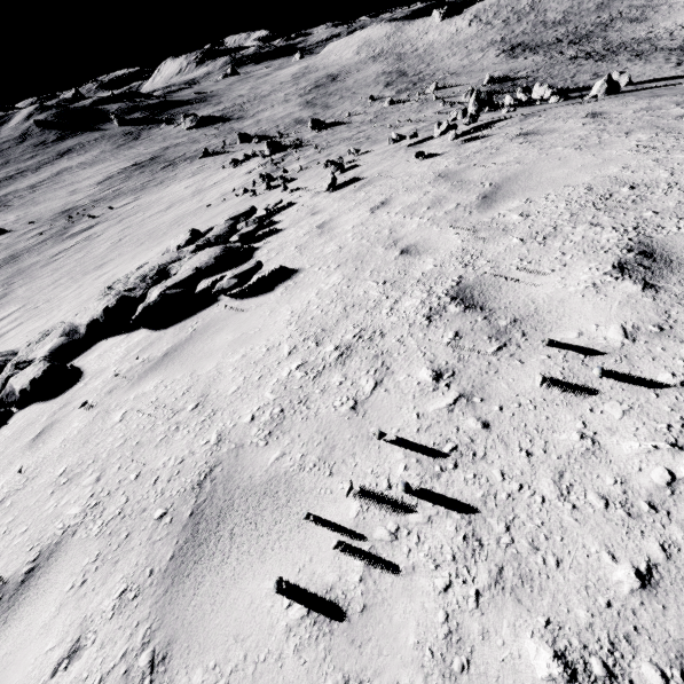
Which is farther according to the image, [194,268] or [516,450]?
[194,268]

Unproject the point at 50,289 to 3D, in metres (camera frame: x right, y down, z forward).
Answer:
(-13.01, -2.38, 16.26)

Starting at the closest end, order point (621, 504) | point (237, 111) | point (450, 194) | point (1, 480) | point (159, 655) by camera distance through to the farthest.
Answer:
point (621, 504)
point (159, 655)
point (1, 480)
point (450, 194)
point (237, 111)

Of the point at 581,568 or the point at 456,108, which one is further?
the point at 456,108

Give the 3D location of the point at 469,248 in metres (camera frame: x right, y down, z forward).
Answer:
(1.18, -0.88, 3.40)

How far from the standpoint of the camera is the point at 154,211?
966 inches

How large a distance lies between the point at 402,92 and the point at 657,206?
60455mm

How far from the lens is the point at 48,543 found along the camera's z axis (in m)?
2.20

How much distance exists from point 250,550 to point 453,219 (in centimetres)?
384

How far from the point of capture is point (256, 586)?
1500 millimetres

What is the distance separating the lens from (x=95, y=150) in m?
73.3

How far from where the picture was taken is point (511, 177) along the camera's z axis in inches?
182

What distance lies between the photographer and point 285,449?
2.09 meters

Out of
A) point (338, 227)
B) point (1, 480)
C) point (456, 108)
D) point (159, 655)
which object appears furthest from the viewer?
point (456, 108)

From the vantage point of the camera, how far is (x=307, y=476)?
187cm

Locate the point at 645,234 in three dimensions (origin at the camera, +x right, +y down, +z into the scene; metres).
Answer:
(2.11, -0.75, 2.55)

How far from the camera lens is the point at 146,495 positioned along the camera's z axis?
2229 mm

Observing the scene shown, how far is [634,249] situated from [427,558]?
7.95 feet

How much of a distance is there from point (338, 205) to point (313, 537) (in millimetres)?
6683

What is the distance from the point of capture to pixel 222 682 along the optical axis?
1264 millimetres

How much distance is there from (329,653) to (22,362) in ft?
22.6

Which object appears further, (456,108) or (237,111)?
(237,111)

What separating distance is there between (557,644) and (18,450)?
177 inches
